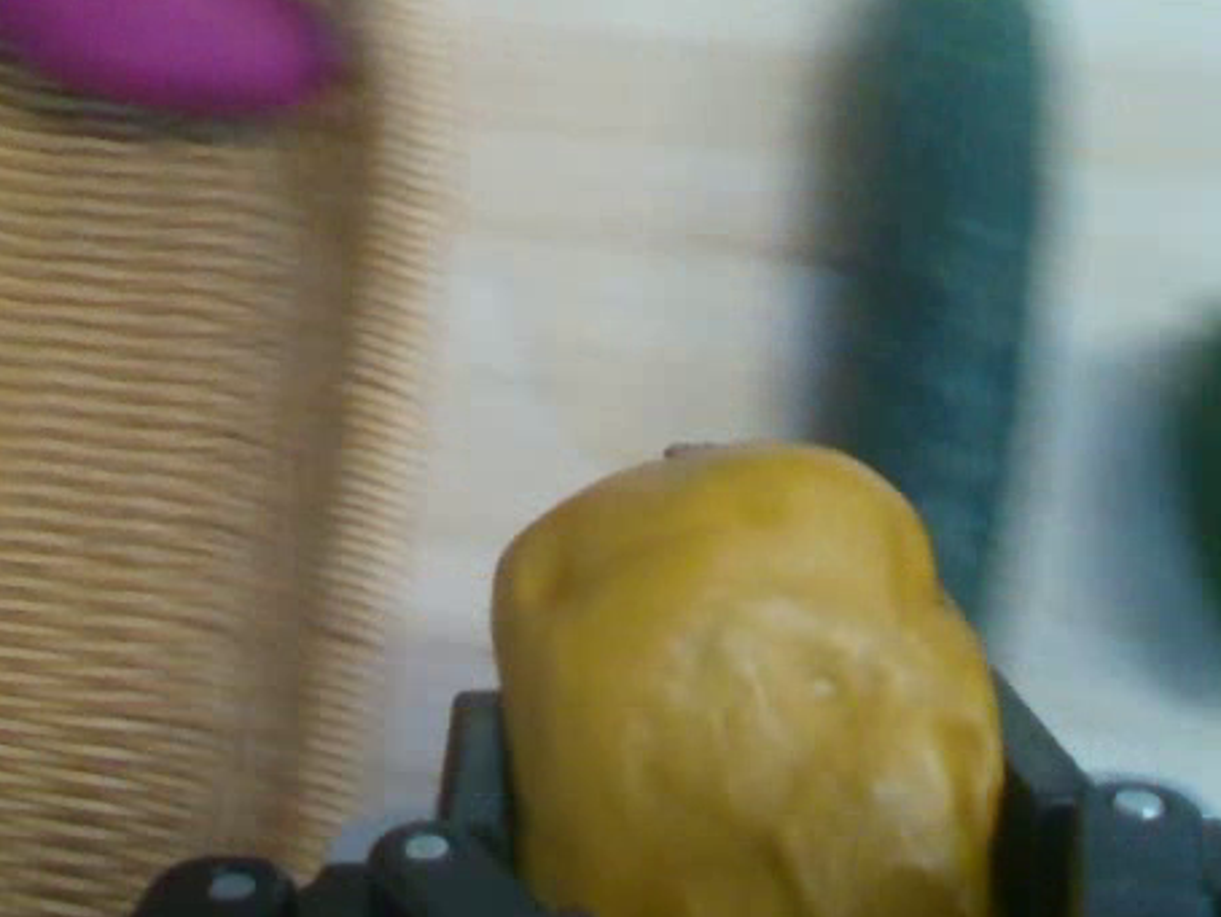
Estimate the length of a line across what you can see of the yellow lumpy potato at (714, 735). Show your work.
Actual size ≈ 4.6 cm
Edges: (513, 753), (996, 712)
Apparent size = √((996 − 513)² + (753 − 712)²) = 485 px
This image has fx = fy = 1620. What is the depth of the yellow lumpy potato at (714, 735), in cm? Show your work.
Depth = focal length × actual size / apparent size = 1620 × 4.6 / 485 = 15.4 cm
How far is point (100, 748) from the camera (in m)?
0.344
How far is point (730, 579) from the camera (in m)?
0.153
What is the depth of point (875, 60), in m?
0.350
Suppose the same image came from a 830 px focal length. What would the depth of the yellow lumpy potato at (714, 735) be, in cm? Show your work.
Depth = focal length × actual size / apparent size = 830 × 4.6 / 485 = 7.9 cm
